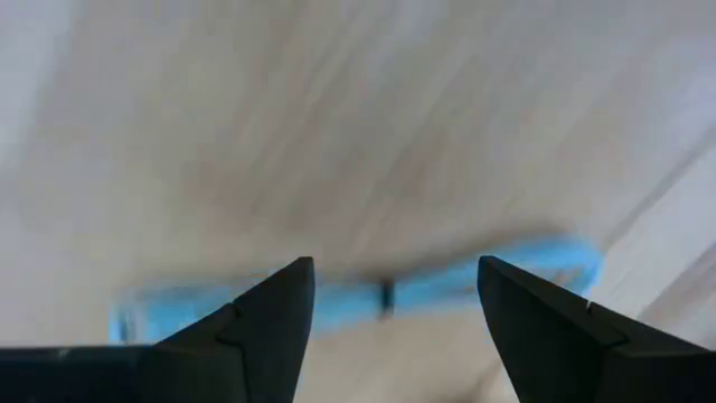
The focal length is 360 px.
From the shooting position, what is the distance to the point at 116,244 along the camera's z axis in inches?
4.42

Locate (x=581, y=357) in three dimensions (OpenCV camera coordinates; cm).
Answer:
(3.9, 2.7, 6.4)

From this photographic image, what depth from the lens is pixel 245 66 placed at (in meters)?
0.098

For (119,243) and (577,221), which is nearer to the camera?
(119,243)

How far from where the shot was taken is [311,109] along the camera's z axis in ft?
0.346

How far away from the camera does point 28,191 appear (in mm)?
102

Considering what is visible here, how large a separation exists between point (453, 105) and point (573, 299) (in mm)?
64

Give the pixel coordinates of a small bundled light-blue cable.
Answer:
(380,296)

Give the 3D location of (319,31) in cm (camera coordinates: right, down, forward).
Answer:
(-1.1, -4.7, 9.8)

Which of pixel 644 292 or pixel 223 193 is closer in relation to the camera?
pixel 223 193

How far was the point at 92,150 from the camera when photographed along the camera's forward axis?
10.0 cm

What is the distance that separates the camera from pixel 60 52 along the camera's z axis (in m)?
0.090

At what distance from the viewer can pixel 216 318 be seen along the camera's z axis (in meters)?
0.068

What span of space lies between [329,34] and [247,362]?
0.083m

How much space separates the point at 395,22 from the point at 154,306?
119 millimetres

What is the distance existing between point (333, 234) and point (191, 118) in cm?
5.6

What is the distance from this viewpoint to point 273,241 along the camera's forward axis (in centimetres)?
12.0
